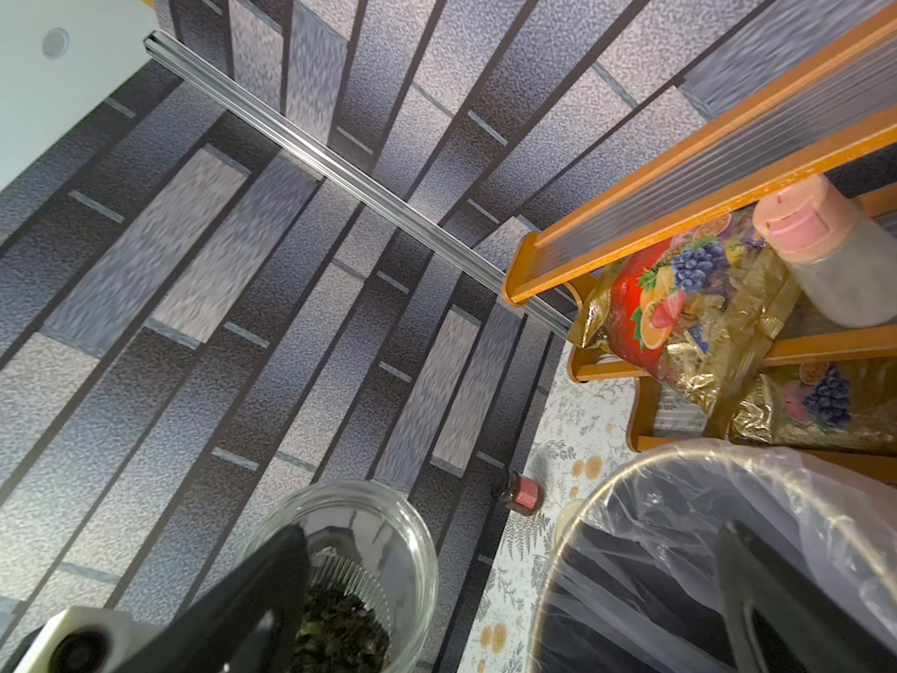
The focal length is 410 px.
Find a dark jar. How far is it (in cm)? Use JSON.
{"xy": [515, 490], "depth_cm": 73.5}
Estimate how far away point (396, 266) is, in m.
0.854
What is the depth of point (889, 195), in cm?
33.9
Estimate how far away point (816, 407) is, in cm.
41.2
